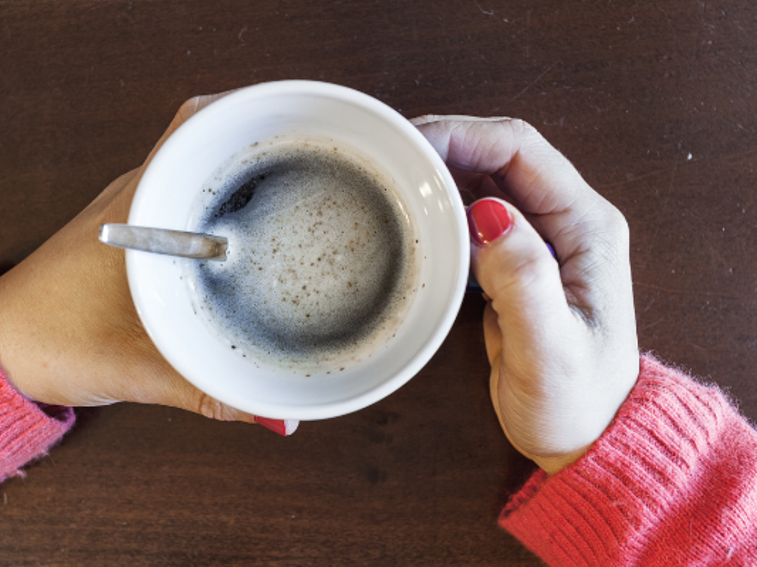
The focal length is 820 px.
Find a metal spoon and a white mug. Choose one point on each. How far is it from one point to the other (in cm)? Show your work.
Metal spoon: pixel (164, 242), depth: about 21.5 cm
White mug: pixel (182, 215), depth: about 23.6 cm
Difference across the image: about 0.9 cm
Depth difference = 23.6 - 21.5 = 2.1 cm
Distance = sqrt(difference across the image^2 + depth difference^2) = sqrt(0.9^2 + 2.1^2) = 2.3 cm
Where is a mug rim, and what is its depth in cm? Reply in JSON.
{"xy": [415, 148], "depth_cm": 21.8}
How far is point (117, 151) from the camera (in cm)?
31.7
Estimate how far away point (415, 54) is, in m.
0.318
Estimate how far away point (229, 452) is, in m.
0.322
